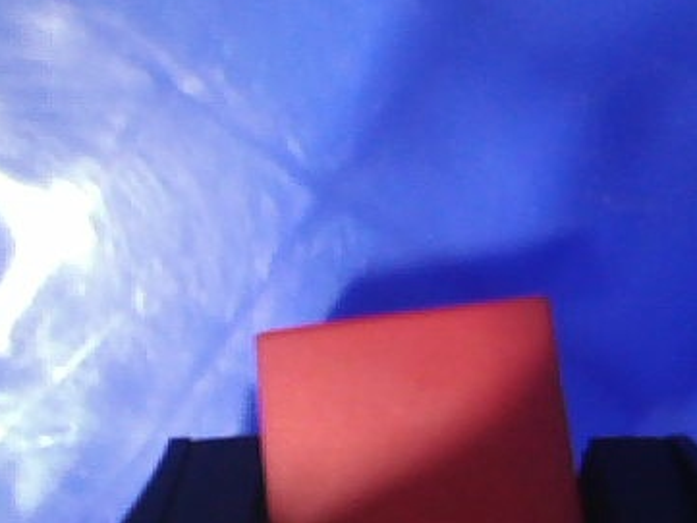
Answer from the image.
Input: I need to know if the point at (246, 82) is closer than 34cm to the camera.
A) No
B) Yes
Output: B) Yes
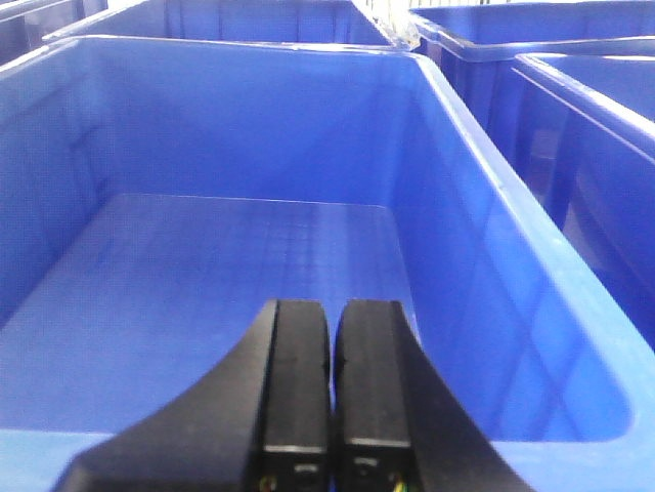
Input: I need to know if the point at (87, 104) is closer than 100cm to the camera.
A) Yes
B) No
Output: A) Yes
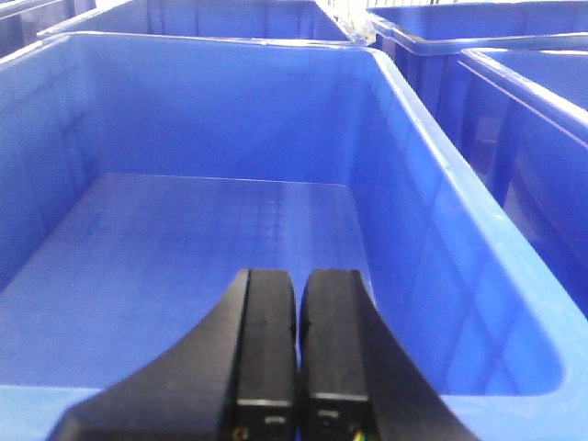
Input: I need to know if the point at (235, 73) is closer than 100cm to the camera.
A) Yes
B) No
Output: A) Yes
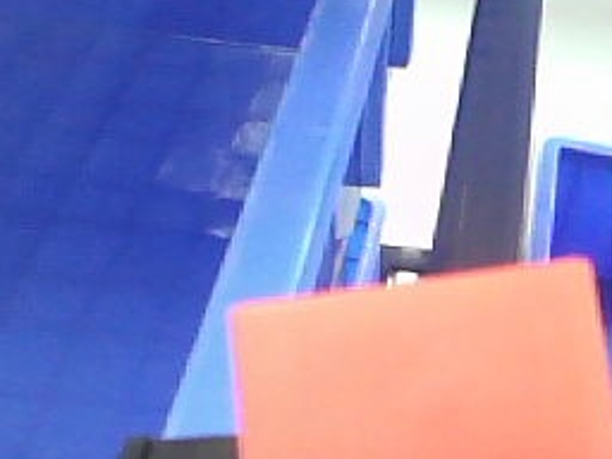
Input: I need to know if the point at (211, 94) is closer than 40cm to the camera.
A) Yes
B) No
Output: B) No
